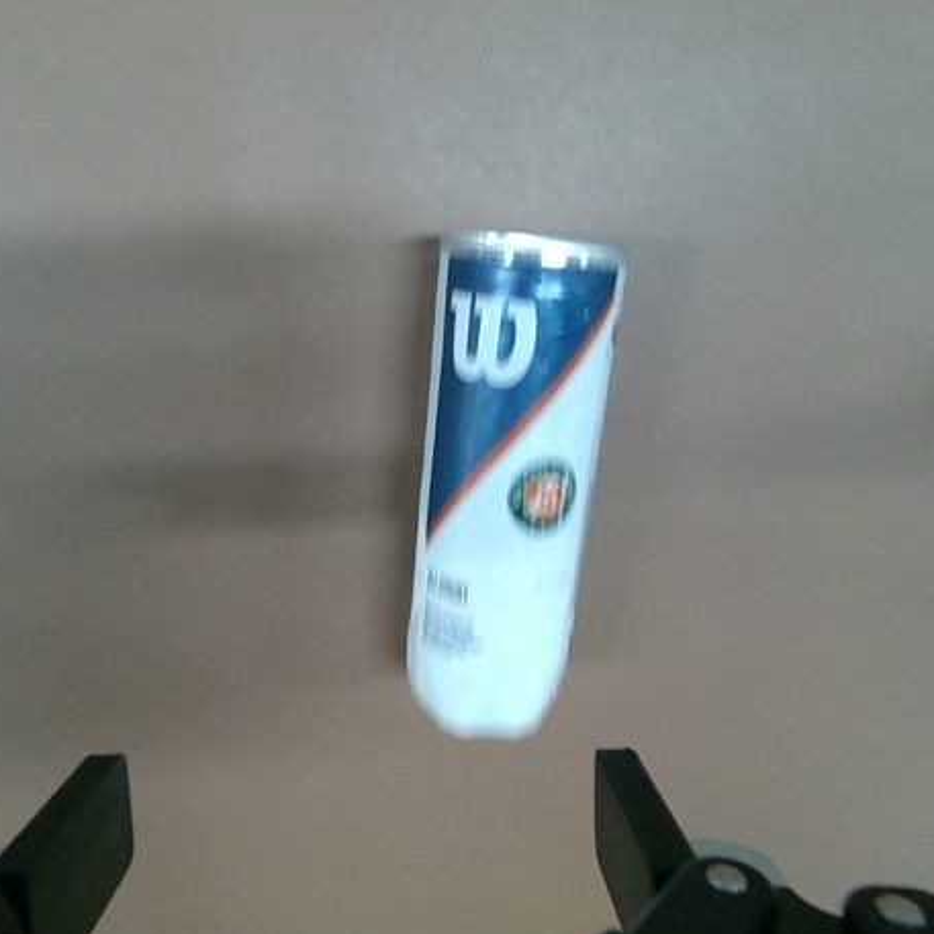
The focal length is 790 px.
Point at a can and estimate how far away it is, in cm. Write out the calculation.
Location: (514, 495)
Endpoints: (422, 479), (589, 493)
Size in the image = √((589 − 422)² + (493 − 479)²) = 168 px
True size ≈ 6.9 cm
Depth = focal length × true size / size in the image = 790 × 6.9 / 168 = 32.4 cm
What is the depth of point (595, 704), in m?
0.428
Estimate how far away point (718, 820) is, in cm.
45.6
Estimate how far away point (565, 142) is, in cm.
33.5
